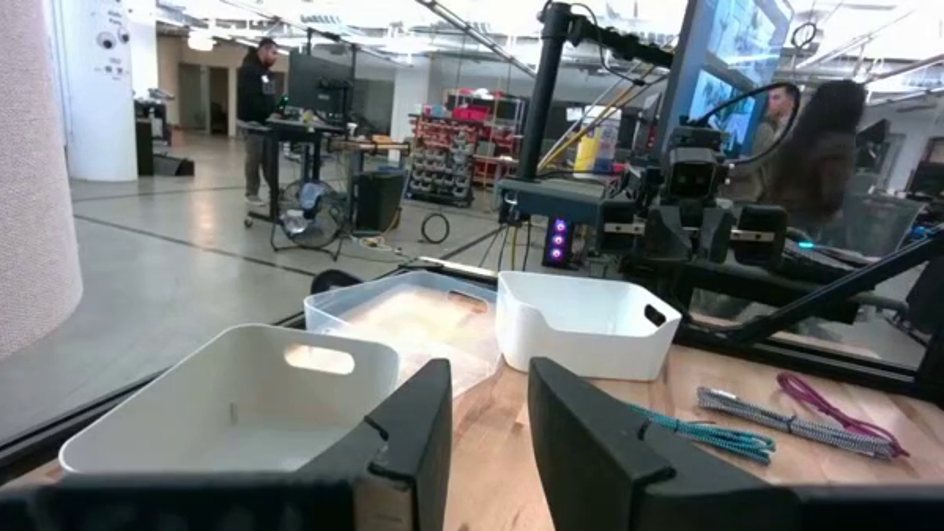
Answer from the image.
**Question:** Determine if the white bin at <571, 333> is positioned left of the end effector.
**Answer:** No.

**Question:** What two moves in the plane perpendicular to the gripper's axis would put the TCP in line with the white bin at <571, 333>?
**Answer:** 4 inches right; 5 inches down.

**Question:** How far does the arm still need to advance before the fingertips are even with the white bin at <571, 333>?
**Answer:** About 13 inches.

